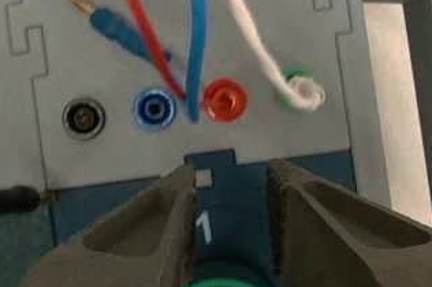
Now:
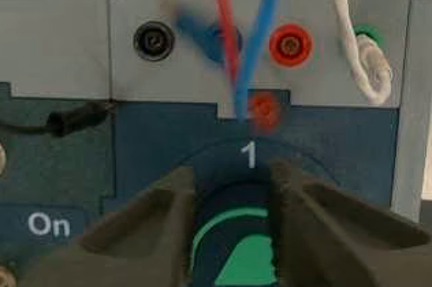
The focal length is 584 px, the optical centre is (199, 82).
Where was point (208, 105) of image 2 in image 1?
[151, 179]
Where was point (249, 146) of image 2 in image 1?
[202, 218]
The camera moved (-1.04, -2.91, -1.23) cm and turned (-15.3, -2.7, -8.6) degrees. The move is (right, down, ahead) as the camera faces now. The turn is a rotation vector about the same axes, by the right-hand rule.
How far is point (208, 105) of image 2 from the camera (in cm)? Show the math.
Match in image 1: (151, 179)
Lens distortion: small
Without the rotation = (151, 179) rotated by (15.3, 2.7, 8.6) degrees = (177, 16)
Shift in y = 16 - 105 = -89 px
Pixels from centre = 16 - 82 = -66 px
Depth = (focal length × move down - pixels from centre × move ahead) / shift = (584 × (-2.91) - (-66) × (-1.23)) / (-89) = (-1699.44 - 81.18) / (-89) = -1780.62 / (-89) = 20.0 cm
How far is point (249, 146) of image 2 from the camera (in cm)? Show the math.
Match in image 1: (202, 218)
Lens distortion: small
Without the rotation = (202, 218) rotated by (15.3, 2.7, 8.6) degrees = (221, 61)
Shift in y = 61 - 146 = -85 px
Pixels from centre = 61 - 82 = -21 px
Depth = (focal length × move down - pixels from centre × move ahead) / shift = (584 × (-2.91) - (-21) × (-1.23)) / (-85) = (-1699.44 - 25.83) / (-85) = -1725.27 / (-85) = 20.3 cm
